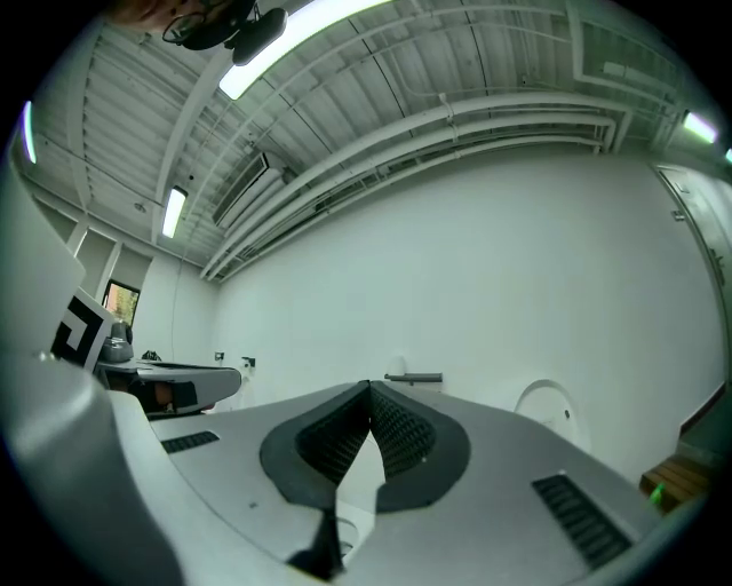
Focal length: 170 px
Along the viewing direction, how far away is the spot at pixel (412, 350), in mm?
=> 975mm
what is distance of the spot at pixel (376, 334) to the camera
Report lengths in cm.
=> 112.2cm
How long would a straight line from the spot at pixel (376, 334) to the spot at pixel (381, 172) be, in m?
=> 1.413m
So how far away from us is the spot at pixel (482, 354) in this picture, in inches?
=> 30.8in
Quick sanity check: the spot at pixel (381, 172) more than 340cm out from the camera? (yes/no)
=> No
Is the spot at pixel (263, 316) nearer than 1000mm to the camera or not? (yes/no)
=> No
